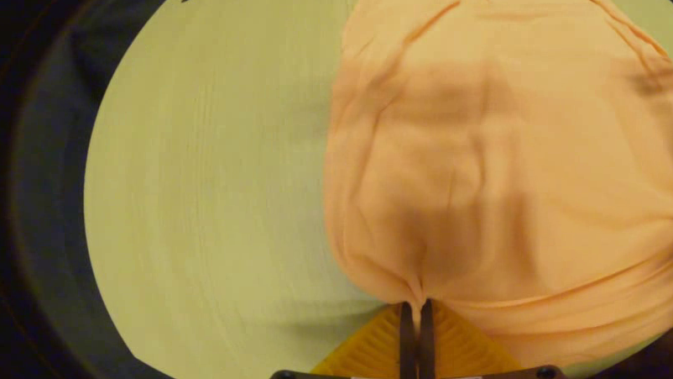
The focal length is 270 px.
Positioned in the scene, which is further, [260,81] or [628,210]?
[260,81]

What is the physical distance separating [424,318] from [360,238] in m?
0.056

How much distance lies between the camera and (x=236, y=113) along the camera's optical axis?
179 millimetres

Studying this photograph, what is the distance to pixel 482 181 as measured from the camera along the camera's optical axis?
123 mm

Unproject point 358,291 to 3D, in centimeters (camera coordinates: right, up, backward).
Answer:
(0.9, -6.3, -13.7)

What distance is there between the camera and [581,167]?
107mm

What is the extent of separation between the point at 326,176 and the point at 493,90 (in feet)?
0.368

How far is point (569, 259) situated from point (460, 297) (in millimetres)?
69

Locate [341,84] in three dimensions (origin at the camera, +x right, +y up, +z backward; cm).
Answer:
(0.0, 7.2, -15.4)

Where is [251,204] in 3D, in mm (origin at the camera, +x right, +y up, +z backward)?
(-54, -10, -161)

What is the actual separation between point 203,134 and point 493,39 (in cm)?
22.2

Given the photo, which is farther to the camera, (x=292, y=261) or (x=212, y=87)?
(x=212, y=87)

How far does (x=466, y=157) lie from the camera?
0.128 meters

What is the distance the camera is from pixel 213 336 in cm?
16.2

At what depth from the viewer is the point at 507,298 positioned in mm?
112

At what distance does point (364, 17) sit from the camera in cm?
16.2

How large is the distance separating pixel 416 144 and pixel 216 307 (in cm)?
18.0

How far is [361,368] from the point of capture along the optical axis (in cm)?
7.7

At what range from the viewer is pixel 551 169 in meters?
0.112

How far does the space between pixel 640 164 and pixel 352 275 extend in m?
0.214

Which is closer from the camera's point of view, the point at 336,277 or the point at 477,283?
the point at 477,283
